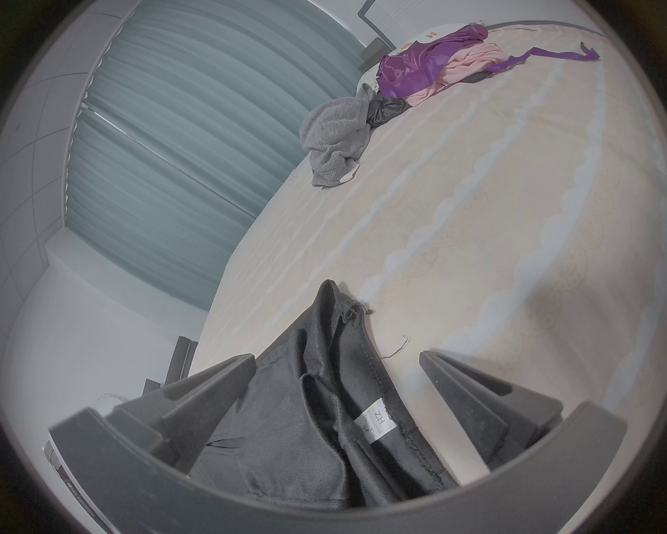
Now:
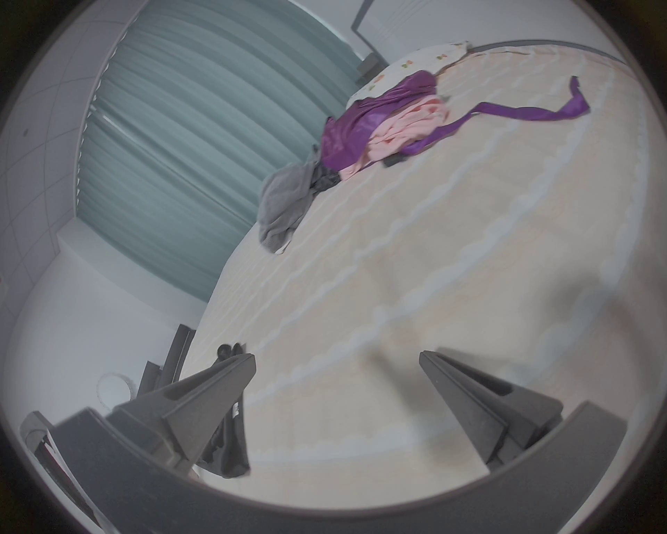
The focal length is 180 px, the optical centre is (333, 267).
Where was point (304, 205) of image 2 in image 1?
[363, 138]
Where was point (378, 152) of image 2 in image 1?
[456, 74]
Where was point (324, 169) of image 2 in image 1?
[383, 101]
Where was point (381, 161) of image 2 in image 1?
[462, 81]
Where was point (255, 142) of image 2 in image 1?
[259, 130]
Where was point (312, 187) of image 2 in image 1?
[368, 121]
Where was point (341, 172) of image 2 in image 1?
[410, 98]
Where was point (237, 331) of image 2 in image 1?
[291, 292]
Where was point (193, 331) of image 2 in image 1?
[195, 341]
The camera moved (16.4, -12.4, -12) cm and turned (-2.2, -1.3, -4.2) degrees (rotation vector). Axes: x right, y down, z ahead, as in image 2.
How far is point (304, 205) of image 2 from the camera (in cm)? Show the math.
Match in image 1: (363, 138)
Lens distortion: too large to triangulate
Depth by eye ≈ 43.4 cm
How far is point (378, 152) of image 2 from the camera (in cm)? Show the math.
Match in image 1: (456, 74)
Lens distortion: too large to triangulate
Depth by eye ≈ 27.1 cm
